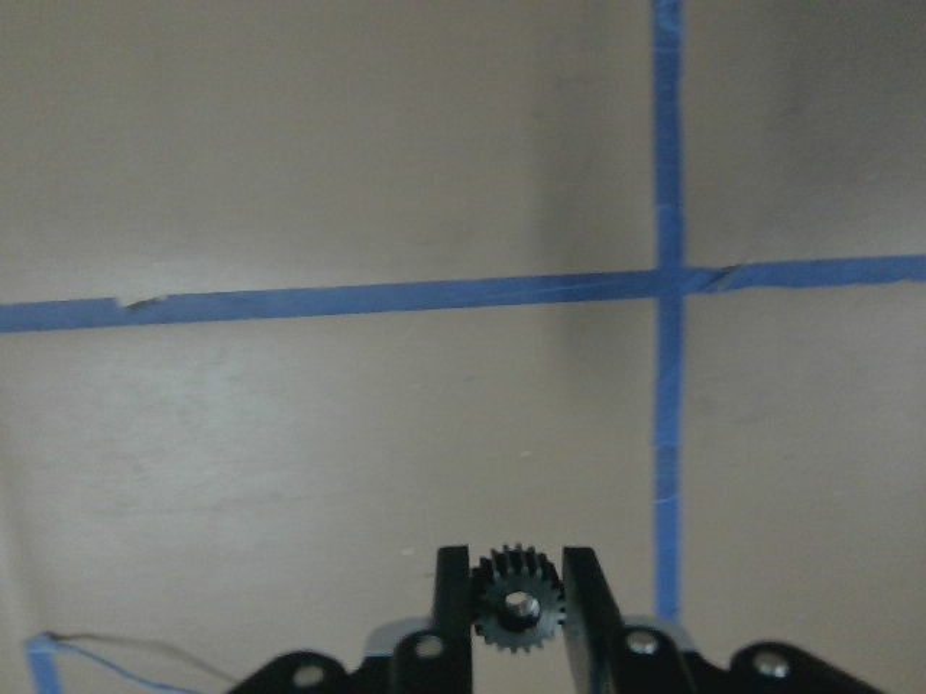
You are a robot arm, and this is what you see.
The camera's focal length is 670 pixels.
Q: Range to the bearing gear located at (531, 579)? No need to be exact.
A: approximately 14cm
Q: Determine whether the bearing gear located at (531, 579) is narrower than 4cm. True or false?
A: true
